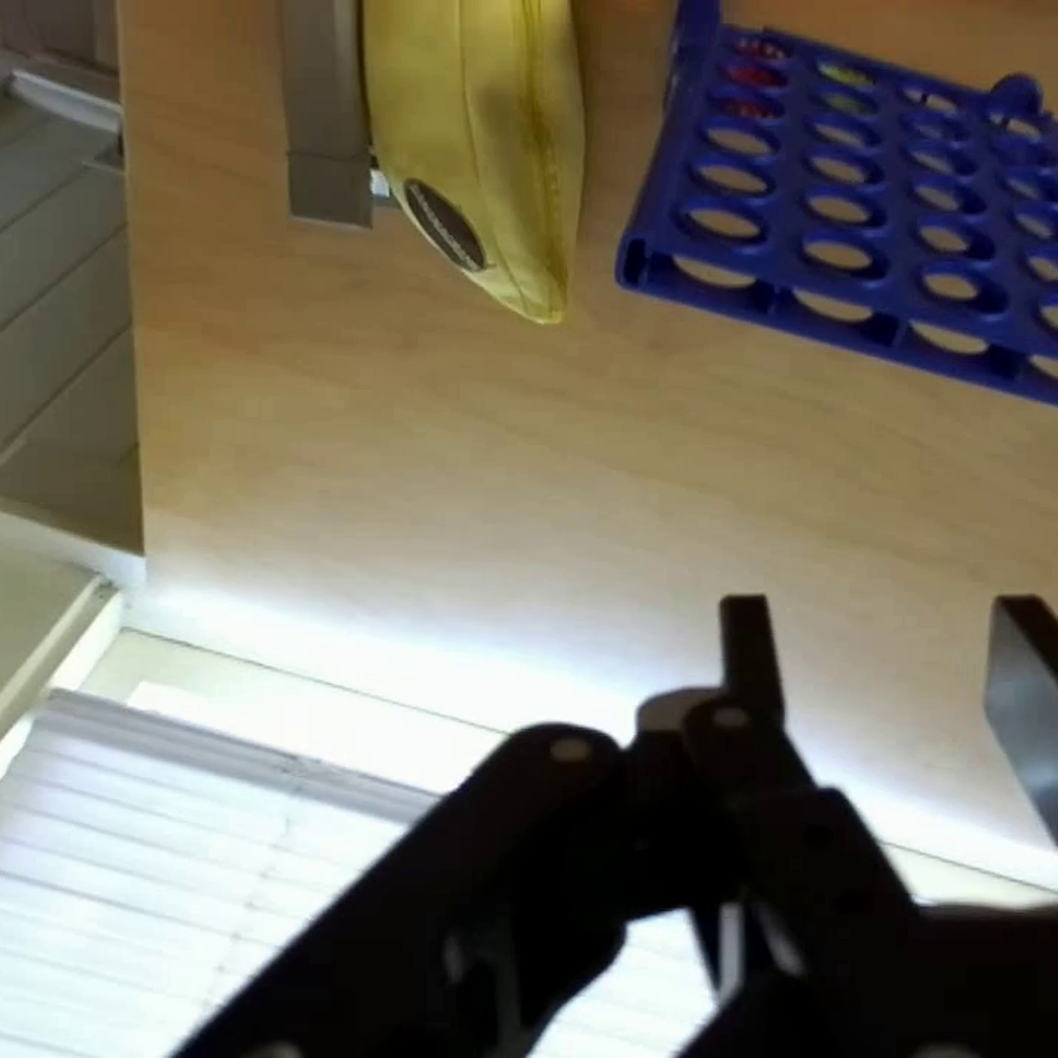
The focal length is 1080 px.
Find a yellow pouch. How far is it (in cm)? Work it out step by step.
Position in the image: (472, 60)
Opposite edges: (378, 161), (582, 161)
Apparent size = 582 - 378 = 204 px
Real size ≈ 9.3 cm
Depth = focal length × real size / apparent size = 1080 × 9.3 / 204 = 49.2 cm
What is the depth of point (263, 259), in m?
0.580
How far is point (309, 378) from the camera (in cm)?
62.6
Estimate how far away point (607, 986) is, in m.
0.710
